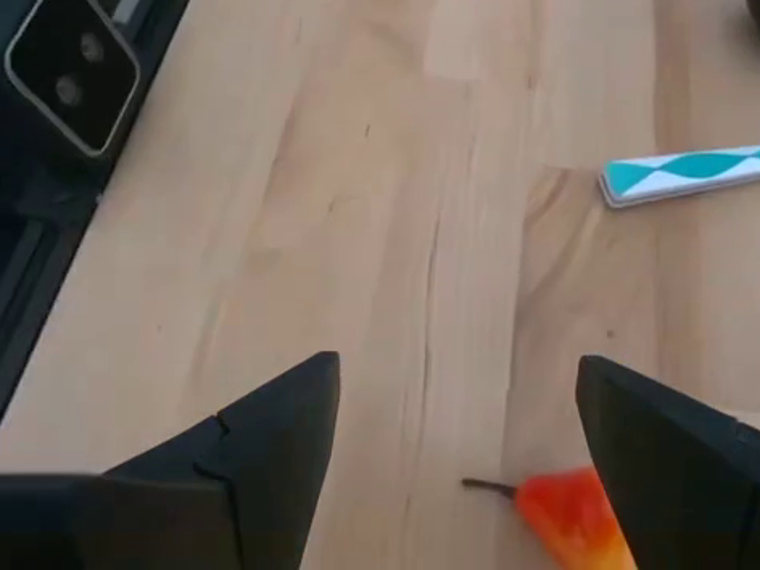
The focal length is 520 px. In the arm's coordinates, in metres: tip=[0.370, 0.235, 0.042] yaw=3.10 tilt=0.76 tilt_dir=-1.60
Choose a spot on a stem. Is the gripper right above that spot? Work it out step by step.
Stem: pixel (493, 487)
Where the gripper would land: (456, 412)
Error right in the picture ≈ 0.010 m
Error up in the picture ≈ -0.022 m
Picture right, in the arm's axes = (cos(yaw), sin(yaw)) = (cos(3.10), sin(3.10)) = (-0.999, 0.042)
Picture up, in the arm's axes = (-sin(yaw), cos(yaw)) = (-0.042, -0.999)
Move = error right · picture right + error up · picture up = 0.010 · (-0.999, 0.042) + (-0.022) · (-0.042, -0.999) = (-0.009, 0.022) m
Target = tip + move = (0.370, 0.235) + (-0.009, 0.022) = (0.361, 0.257) m
Length of the move = √((-0.009)² + 0.022²) = 0.024 m
Lined up (within 0.02 m)? 0.024 ≥ 0.02, so no
